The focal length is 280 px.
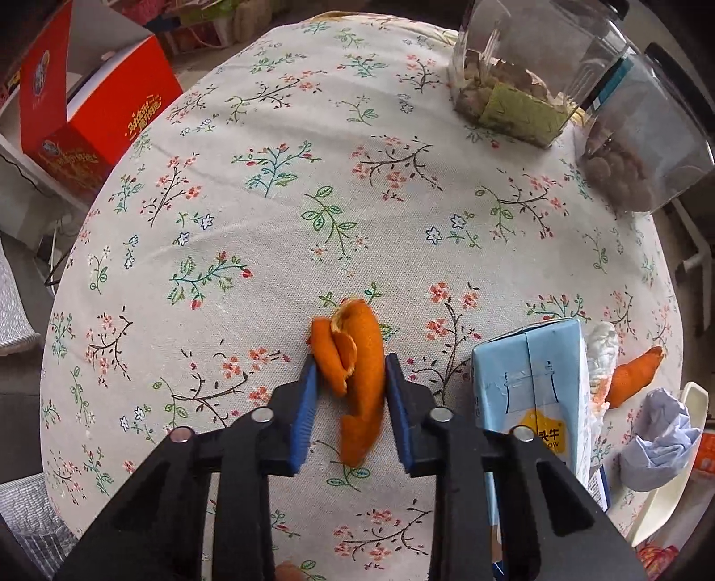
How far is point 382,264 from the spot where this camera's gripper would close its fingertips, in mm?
53

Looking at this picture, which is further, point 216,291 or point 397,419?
point 216,291

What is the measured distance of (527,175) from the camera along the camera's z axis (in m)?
0.148

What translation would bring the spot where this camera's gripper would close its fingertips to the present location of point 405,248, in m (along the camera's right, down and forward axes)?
(0.027, -0.059, 0.005)

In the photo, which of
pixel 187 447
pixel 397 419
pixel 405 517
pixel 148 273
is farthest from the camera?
pixel 148 273

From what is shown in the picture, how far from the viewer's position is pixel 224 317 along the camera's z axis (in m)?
0.128

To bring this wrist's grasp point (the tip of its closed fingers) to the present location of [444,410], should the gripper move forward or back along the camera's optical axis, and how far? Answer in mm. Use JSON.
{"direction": "back", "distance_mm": 52}

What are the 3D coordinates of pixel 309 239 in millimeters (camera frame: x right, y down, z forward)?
(-21, -29, 136)

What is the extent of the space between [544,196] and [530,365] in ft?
0.414

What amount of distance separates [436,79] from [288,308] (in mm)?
215

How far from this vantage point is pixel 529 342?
8.9cm

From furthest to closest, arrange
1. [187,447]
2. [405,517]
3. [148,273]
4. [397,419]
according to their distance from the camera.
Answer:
[148,273] > [405,517] > [397,419] > [187,447]

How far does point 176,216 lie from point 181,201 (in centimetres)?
1.1

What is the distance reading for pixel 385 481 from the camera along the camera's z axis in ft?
0.366

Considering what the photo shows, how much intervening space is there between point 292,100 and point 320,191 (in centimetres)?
9.2

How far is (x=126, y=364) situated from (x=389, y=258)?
16.5 cm

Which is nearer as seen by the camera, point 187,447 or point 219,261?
point 187,447

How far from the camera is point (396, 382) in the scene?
0.098 meters

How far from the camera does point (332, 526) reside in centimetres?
10.5

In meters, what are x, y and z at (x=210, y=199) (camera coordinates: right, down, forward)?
(-0.085, -0.058, 0.143)

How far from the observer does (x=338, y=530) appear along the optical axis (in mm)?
104

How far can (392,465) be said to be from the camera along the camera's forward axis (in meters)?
0.113

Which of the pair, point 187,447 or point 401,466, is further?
point 401,466

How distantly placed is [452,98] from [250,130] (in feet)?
0.503

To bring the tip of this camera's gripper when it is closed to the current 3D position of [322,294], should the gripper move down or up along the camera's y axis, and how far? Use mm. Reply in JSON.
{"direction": "up", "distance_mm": 35}

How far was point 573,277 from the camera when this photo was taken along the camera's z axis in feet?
0.443

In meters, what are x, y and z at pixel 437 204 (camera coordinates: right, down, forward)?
(0.047, -0.051, 0.142)
